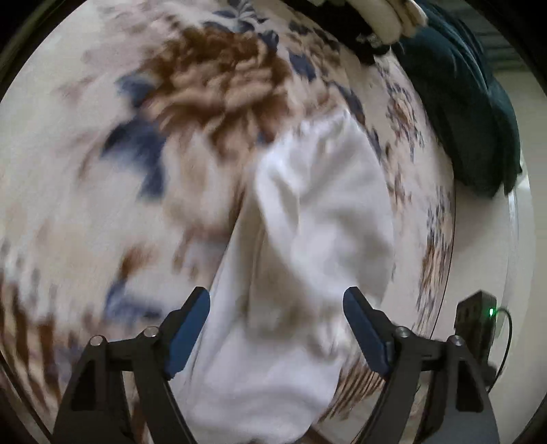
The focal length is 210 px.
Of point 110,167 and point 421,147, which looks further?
point 421,147

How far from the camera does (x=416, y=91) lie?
1.335 ft

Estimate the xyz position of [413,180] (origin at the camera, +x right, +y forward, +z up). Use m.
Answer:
(0.276, 0.347, 0.102)

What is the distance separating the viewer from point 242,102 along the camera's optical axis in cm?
15.0

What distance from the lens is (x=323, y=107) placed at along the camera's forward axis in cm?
20.5

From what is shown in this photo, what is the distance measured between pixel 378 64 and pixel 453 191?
63.2 cm

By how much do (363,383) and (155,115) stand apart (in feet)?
1.513

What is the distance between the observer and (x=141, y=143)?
0.362 ft

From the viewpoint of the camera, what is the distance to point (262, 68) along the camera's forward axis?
157mm

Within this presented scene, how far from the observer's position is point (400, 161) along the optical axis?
313 millimetres

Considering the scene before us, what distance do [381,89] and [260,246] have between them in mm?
376

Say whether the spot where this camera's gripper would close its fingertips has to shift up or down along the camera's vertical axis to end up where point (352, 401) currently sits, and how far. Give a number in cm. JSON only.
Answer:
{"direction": "down", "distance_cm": 28.2}

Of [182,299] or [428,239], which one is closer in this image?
[182,299]

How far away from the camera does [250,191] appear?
155 millimetres

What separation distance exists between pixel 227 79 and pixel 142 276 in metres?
0.167

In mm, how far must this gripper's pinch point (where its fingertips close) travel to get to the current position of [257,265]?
30

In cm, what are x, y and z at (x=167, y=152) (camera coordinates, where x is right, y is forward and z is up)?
(-7.3, 12.1, 5.3)

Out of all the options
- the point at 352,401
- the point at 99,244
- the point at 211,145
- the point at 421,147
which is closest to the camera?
the point at 99,244

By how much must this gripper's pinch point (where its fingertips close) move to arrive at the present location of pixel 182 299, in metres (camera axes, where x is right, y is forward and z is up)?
(-0.065, 0.000, -0.013)

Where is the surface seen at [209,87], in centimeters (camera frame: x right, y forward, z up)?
(-5.3, 13.3, 11.4)

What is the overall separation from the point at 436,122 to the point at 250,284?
29.48 inches

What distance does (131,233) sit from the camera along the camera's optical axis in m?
0.111

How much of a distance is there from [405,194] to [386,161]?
0.087 m

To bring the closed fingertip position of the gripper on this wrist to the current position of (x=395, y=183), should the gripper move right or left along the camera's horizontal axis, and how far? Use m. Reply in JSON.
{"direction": "right", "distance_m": 0.196}

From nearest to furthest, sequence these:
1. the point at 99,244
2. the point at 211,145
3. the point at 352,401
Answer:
the point at 99,244
the point at 211,145
the point at 352,401

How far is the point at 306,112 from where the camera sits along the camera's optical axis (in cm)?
18.8

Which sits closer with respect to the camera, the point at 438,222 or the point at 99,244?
the point at 99,244
